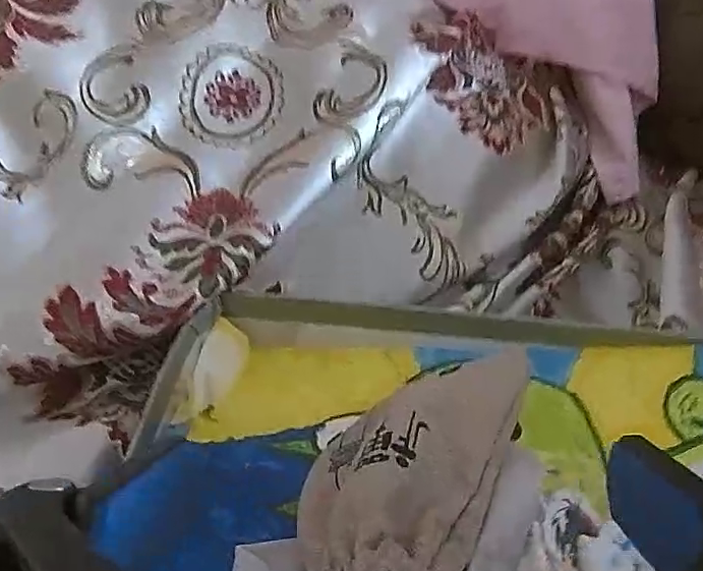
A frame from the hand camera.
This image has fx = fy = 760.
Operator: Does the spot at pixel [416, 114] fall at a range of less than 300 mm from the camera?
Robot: No.
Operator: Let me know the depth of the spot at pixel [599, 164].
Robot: 555 mm.
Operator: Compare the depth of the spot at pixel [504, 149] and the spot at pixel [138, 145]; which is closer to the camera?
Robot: The spot at pixel [138, 145].
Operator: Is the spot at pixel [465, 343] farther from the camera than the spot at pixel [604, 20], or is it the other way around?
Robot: The spot at pixel [604, 20].
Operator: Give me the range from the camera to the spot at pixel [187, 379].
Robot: 362 mm.
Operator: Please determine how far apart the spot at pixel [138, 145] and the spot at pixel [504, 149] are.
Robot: 237 mm.
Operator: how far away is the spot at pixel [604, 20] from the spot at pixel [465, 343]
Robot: 310 mm.
